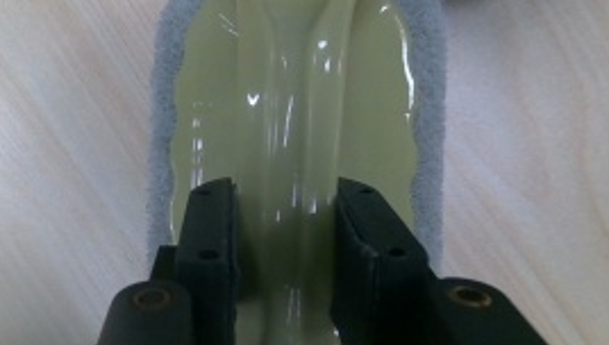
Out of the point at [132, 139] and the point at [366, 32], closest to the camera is the point at [366, 32].
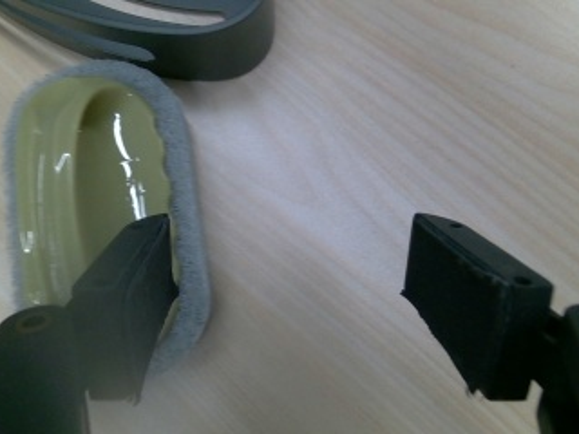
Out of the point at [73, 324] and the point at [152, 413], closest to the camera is the point at [73, 324].
